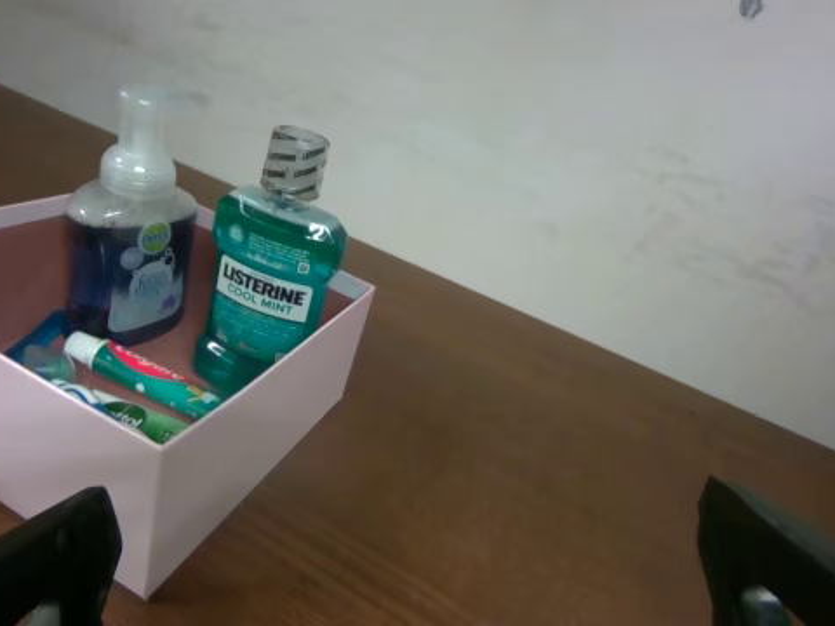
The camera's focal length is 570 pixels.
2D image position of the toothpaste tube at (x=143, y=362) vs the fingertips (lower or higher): higher
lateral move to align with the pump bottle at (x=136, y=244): left 6.1 inches
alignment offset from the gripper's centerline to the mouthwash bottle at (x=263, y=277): left 2.9 inches; down 1.8 inches
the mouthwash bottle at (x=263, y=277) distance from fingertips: 9.6 inches
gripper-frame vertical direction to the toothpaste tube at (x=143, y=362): down
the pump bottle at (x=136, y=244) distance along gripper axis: 10.1 inches
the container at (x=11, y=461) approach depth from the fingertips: 4.7 inches
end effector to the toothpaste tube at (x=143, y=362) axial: 9.1 inches
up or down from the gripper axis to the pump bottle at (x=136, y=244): down
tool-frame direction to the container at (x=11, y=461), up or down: down
